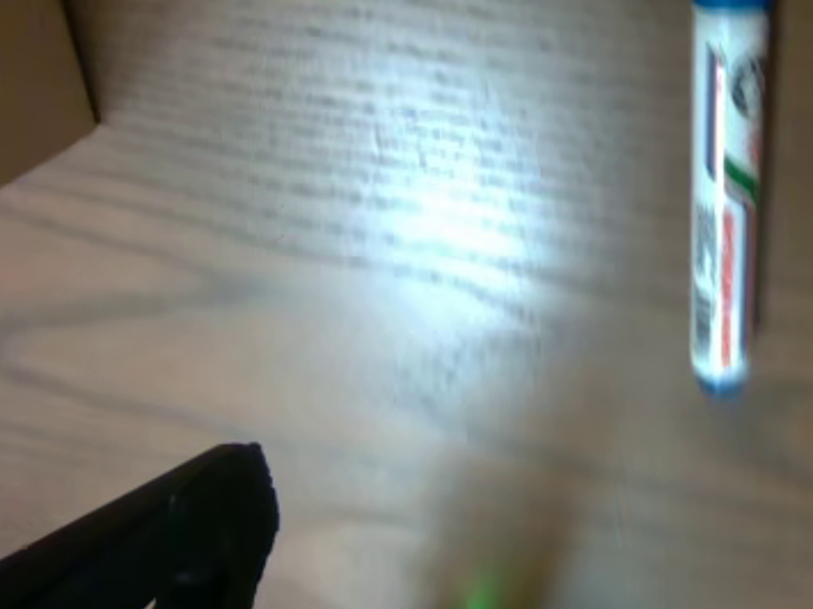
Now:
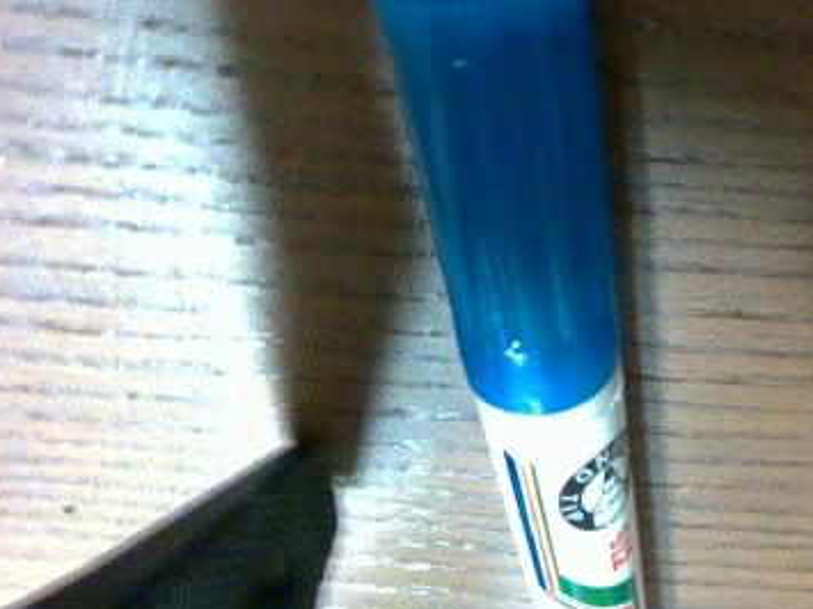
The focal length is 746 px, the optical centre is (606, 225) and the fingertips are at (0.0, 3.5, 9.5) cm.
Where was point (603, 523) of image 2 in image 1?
[751, 116]
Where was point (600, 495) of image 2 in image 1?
[752, 93]
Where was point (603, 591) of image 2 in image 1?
[740, 177]
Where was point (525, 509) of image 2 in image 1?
[712, 93]
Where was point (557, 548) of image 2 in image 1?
[725, 125]
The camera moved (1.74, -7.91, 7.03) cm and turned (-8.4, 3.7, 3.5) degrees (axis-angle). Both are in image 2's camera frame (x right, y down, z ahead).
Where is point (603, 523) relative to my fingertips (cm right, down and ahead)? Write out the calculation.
In image 1: (751, 116)
Lens distortion: small
Corrected for the turn = (751, 116) rotated by (8.4, -3.7, -3.5) degrees = (695, -5)
Disparity in y = -5 - 523 = -528 px
Pixels from centre = -5 - 225 = -230 px
Depth = (focal length · move down - pixels from centre · move ahead) / disparity = (746 · (-7.91) - (-230) · 7.03) / (-528) = (-5900.86 - (-1616.9)) / (-528) = -4283.96 / (-528) = 8.1 cm
Right of the camera = (x - centre x) · depth / focal length = (603 - 606) · 8.1 / 746 = 0.0 cm
Down from the camera = (y - centre y) · depth / focal length = (523 - 225) · 8.1 / 746 = 3.2 cm
Offset = (right, down, depth) - fingertips = (0.0, 3.2, 8.1) - (0.0, 3.5, 9.5) = (0.0, -0.3, -1.4) cm
Would closing now pinch that exact spot? yes
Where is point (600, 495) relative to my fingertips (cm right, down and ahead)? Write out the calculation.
In image 1: (752, 93)
Lens distortion: small
Corrected for the turn = (752, 93) rotated by (8.4, -3.7, -3.5) degrees = (695, -29)
Disparity in y = -29 - 495 = -524 px
Pixels from centre = -29 - 225 = -254 px
Depth = (focal length · move down - pixels from centre · move ahead) / disparity = (746 · (-7.91) - (-254) · 7.03) / (-524) = (-5900.86 - (-1785.62)) / (-524) = -4115.24 / (-524) = 7.9 cm
Right of the camera = (x - centre x) · depth / focal length = (600 - 606) · 7.9 / 746 = -0.1 cm
Down from the camera = (y - centre y) · depth / focal length = (495 - 225) · 7.9 / 746 = 2.9 cm
Offset = (right, down, depth) - fingertips = (-0.1, 2.9, 7.9) - (0.0, 3.5, 9.5) = (-0.1, -0.6, -1.6) cm
Would closing now pinch that exact spot? maybe
